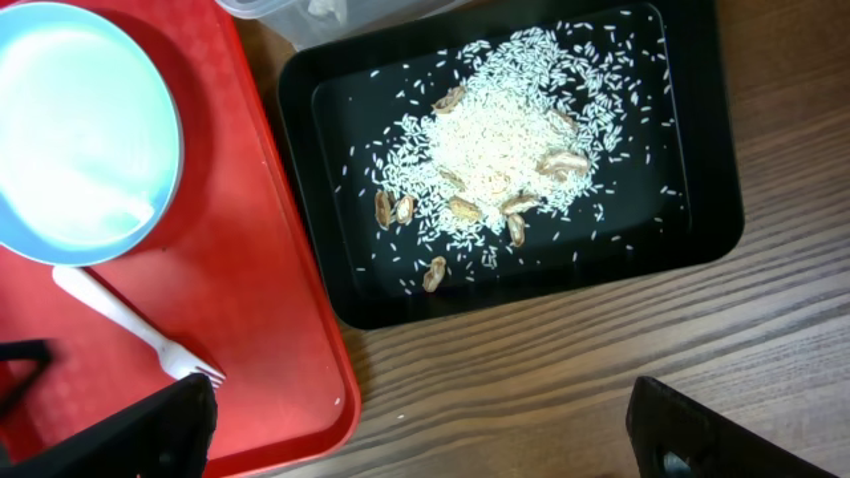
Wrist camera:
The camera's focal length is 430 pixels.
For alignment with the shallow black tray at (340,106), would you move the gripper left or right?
left

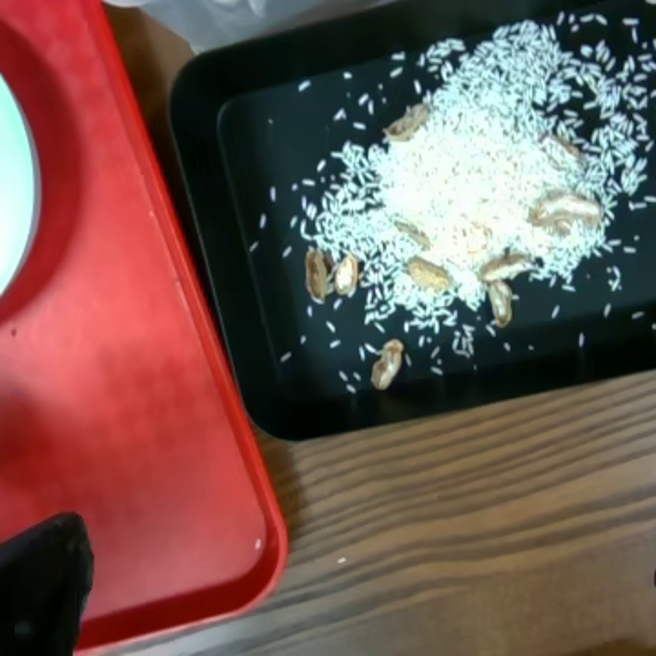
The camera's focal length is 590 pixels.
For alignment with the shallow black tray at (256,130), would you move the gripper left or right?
left

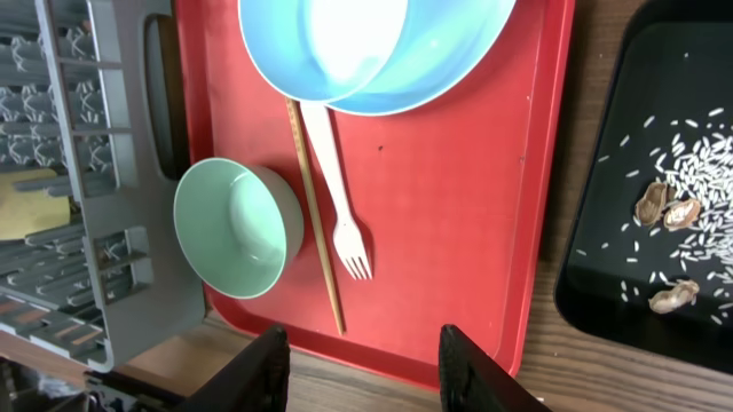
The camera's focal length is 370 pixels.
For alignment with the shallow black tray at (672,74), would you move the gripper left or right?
right

